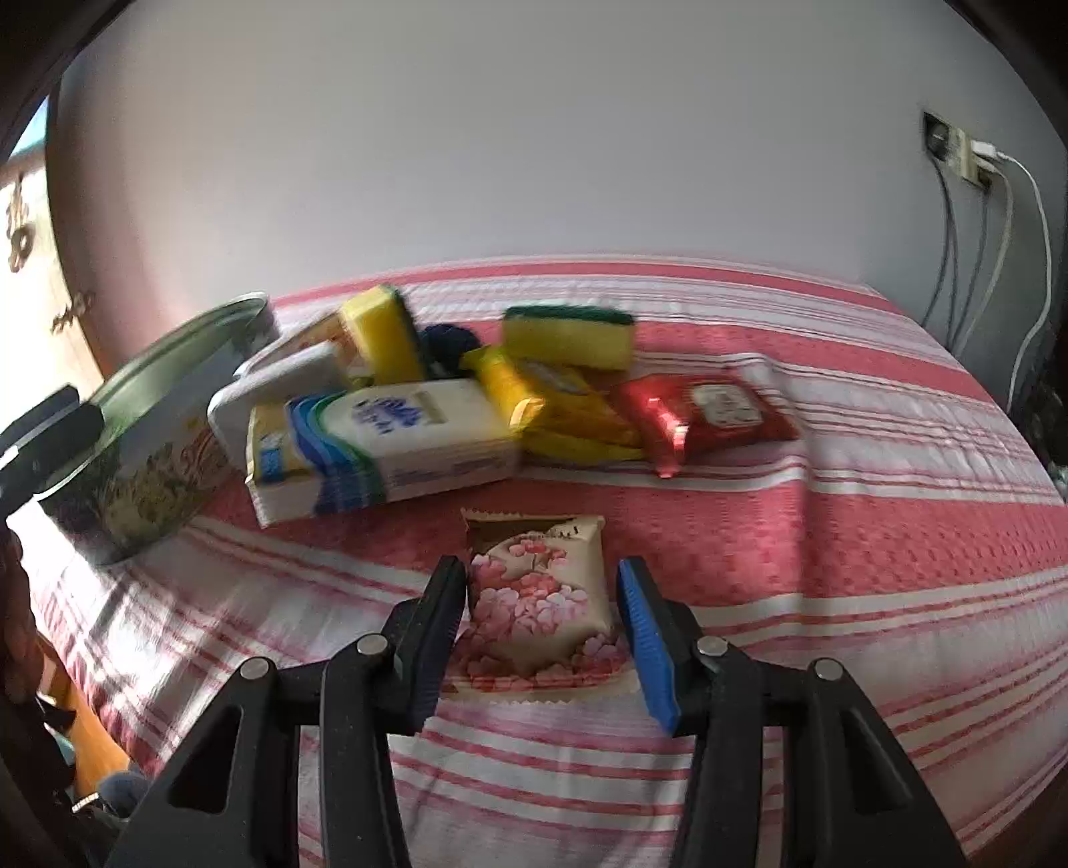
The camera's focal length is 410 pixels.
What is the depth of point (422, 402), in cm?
15.1
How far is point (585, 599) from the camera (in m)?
0.094
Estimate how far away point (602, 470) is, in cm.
15.5
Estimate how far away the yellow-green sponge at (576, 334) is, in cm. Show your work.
True span ≈ 6.5 cm
Endpoints: (503, 326), (633, 341)
Span in the image = √((633 − 503)² + (341 − 326)²) = 131 px
Depth = focal length × true span ÷ span in the image = 410 × 6.5 ÷ 131 = 20.3 cm
